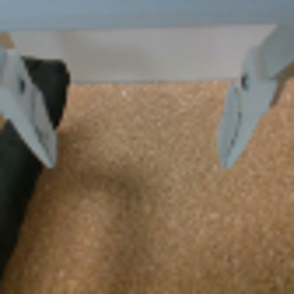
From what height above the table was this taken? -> about 317 mm
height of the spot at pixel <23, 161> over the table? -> about 160 mm
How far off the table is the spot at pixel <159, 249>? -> about 0 mm
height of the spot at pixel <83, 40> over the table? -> about 65 mm
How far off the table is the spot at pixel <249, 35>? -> about 61 mm
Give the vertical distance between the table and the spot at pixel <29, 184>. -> about 150 mm
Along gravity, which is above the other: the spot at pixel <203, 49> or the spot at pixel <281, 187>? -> the spot at pixel <203, 49>
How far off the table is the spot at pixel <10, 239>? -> about 149 mm
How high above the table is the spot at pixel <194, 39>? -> about 59 mm
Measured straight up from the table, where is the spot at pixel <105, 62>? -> about 33 mm
